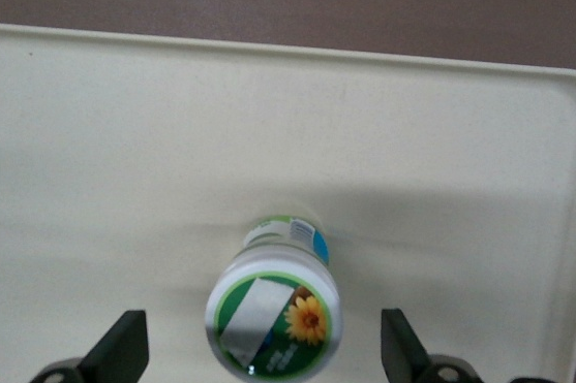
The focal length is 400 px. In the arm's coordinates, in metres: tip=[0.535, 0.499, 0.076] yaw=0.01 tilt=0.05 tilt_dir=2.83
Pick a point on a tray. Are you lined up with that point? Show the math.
Tray: at (122, 159)
Going straight down, the gripper lands at: (266, 312)
Error right in the image ≈ -0.094 m
Error up in the image ≈ 0.056 m
Image right, in the arm's axes = (cos(yaw), sin(yaw)) = (cos(0.01), sin(0.01)) = (1.000, 0.010)
Image up, in the arm's axes = (-sin(yaw), cos(yaw)) = (-0.010, 1.000)
Move = error right × image right + error up × image up = -0.094 × (1.000, 0.010) + 0.056 × (-0.010, 1.000) = (-0.095, 0.055) m
Goal = tip + move = (0.535, 0.499) + (-0.095, 0.055) = (0.440, 0.554) m
Distance to move = √((-0.095)² + 0.055²) = 0.110 m
Lined up (within 0.02 m)? 0.110 ≥ 0.02, so no
